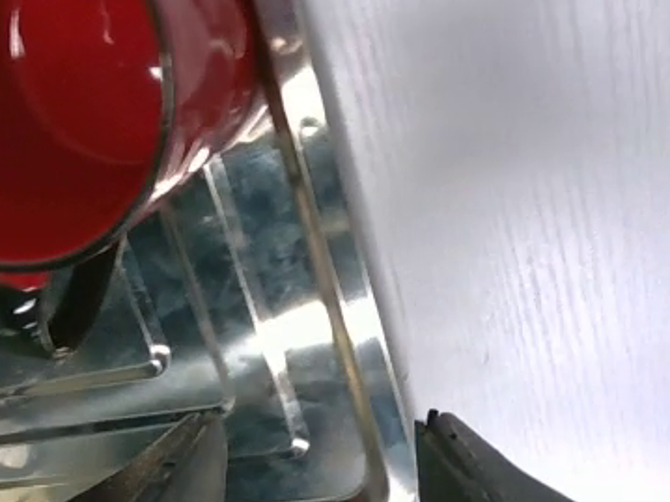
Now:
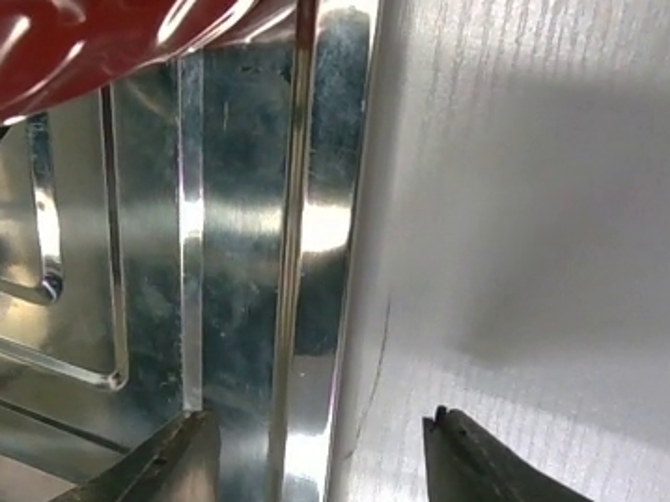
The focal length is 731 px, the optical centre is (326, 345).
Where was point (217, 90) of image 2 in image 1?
[235, 172]
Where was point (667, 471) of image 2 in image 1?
[605, 285]
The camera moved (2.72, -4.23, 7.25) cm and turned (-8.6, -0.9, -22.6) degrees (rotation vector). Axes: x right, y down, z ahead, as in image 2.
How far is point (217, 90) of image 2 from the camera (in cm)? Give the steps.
In image 1: (235, 172)
Lens distortion: small
With the camera's turn undone = (235, 172) rotated by (8.6, 0.9, 22.6) degrees = (341, 33)
Disparity in x = 341 - 217 = 124 px
Pixels from centre = 341 - 326 = 15 px
Depth = (focal length * move right - pixels from centre * move ahead) / disparity = (731 * 2.72 - 15 * 7.25) / 124 = (1988.32 - 108.75) / 124 = 1879.57 / 124 = 15.2 cm
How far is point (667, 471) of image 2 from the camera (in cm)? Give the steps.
In image 1: (605, 285)
Lens distortion: small
With the camera's turn undone = (605, 285) rotated by (8.6, 0.9, 22.6) degrees = (645, 292)
Disparity in y = 292 - 471 = -179 px
Pixels from centre = 292 - 345 = -53 px
Depth = (focal length * move down - pixels from centre * move ahead) / disparity = (731 * (-4.23) - (-53) * 7.25) / (-179) = (-3092.13 - (-384.25)) / (-179) = -2707.88 / (-179) = 15.1 cm
